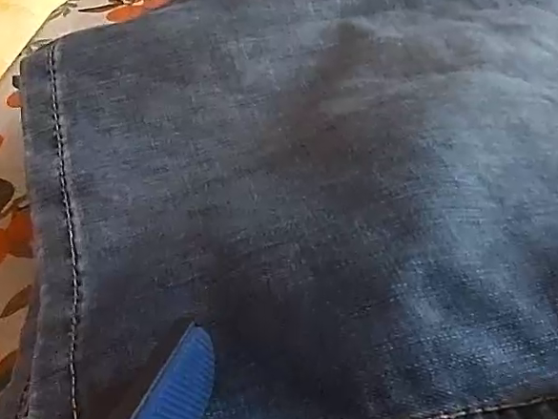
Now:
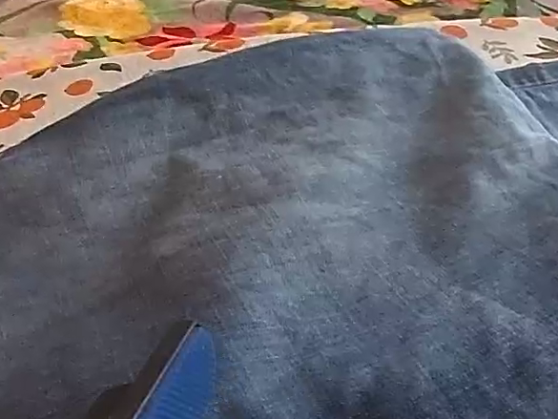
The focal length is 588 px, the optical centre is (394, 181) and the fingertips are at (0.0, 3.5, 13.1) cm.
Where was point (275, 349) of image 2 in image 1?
[482, 212]
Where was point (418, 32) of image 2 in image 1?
out of view
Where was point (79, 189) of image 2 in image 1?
[237, 46]
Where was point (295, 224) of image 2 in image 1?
[490, 93]
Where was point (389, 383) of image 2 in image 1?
out of view
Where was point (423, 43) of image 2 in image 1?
out of view
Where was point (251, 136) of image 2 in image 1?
[428, 11]
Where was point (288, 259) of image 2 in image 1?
[487, 124]
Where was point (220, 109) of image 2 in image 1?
out of view
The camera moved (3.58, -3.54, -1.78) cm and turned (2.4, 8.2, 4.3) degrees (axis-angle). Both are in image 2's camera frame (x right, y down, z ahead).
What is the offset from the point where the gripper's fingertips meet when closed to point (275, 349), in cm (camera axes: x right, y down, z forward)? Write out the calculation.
Same point in image 1: (482, 212)
Lens distortion: small
Without the rotation = (482, 212) rotated by (-2.4, -8.2, -4.3) degrees = (400, 233)
Parallax in x = 400 - 275 = 125 px
Pixels from centre = 400 - 394 = 6 px
Depth = (focal length × move right - pixels from centre × move ahead) / parallax = (588 × 3.58 - 6 × (-1.78)) / 125 = (2105.04 - (-10.68)) / 125 = 2115.72 / 125 = 16.9 cm
Right of the camera ≈ -3.6 cm
Down from the camera ≈ 5.1 cm
From the fingertips = (right, down, depth) - fingertips = (-3.6, 5.1, 16.9) - (0.0, 3.5, 13.1) = (-3.6, 1.6, 3.8) cm
Between the fingers? no
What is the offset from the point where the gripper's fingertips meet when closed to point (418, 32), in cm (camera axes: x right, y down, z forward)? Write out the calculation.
Same point in image 1: out of view, so can't triangulate
Estimated depth ≈ 28.6 cm
Right of the camera ≈ 1.2 cm
Down from the camera ≈ -7.4 cm
From the fingertips = (right, down, depth) - fingertips = (1.2, -7.4, 28.6) - (0.0, 3.5, 13.1) = (1.2, -10.9, 15.5) cm
Between the fingers? no
